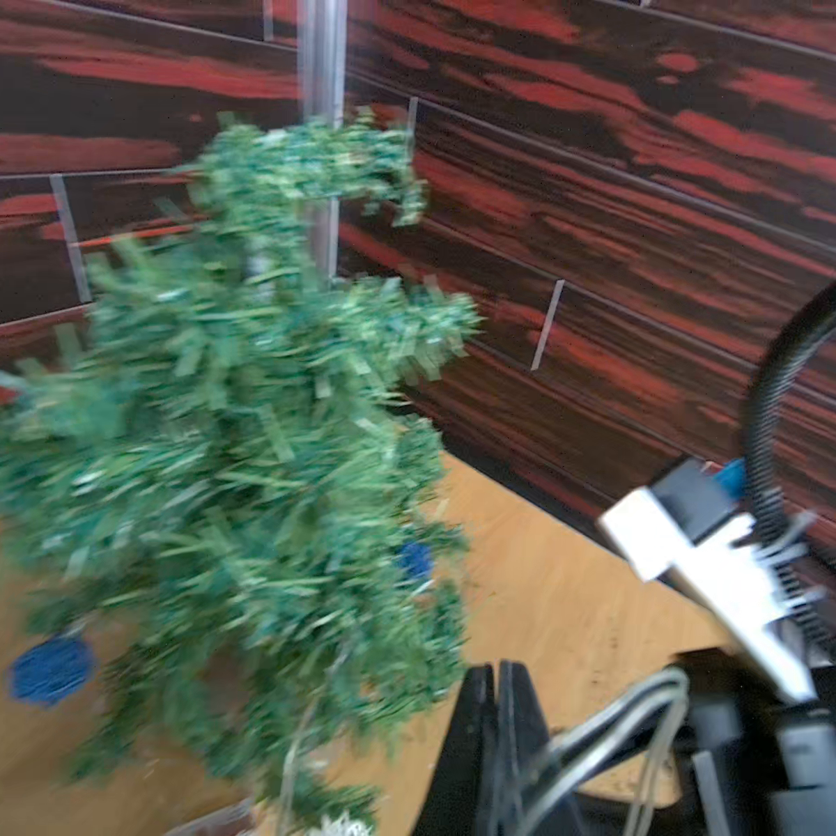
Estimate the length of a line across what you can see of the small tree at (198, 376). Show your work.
Physical size ≈ 27.0 cm
Opposite edges: (182, 742), (209, 144)
Size in the image = √((209 - 182)² + (742 - 144)²) = 599 px
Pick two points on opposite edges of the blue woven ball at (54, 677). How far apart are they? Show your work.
Physical size ≈ 2.7 cm
Opposite edges: (34, 646), (66, 695)
Size in the image = √((66 - 34)² + (695 - 646)²) = 59 px
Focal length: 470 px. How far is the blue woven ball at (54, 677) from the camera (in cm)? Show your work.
Distance = focal length · physical size / size in the image = 470 · 2.7 / 59 = 21.5 cm
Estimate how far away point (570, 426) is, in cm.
59.2
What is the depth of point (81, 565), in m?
0.181
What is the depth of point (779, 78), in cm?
37.0
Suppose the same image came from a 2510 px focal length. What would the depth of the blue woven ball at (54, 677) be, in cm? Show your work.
Distance = focal length · physical size / size in the image = 2510 · 2.7 / 59 = 114.9 cm
